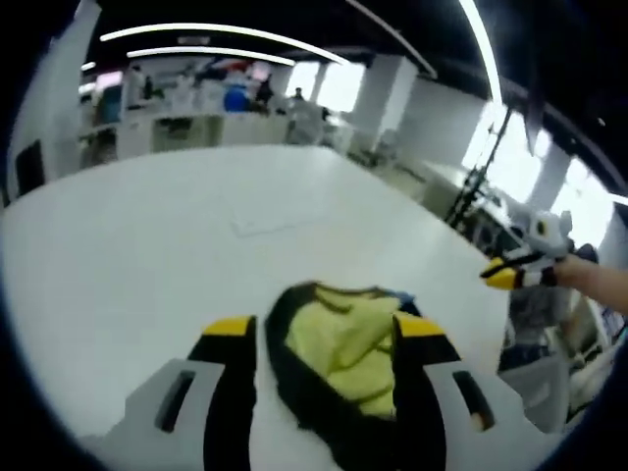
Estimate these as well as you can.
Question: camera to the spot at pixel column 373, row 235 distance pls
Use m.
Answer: 0.54 m.

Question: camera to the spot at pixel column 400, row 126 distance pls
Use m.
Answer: 4.13 m.

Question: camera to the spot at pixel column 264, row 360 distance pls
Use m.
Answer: 0.22 m.

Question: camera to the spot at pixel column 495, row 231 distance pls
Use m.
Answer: 1.66 m.

